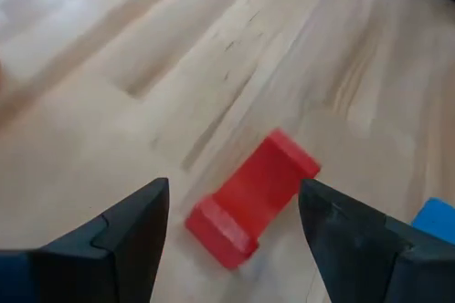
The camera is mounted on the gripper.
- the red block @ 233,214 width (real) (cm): 2.8
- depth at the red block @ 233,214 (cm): 12.9
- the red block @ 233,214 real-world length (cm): 6.5
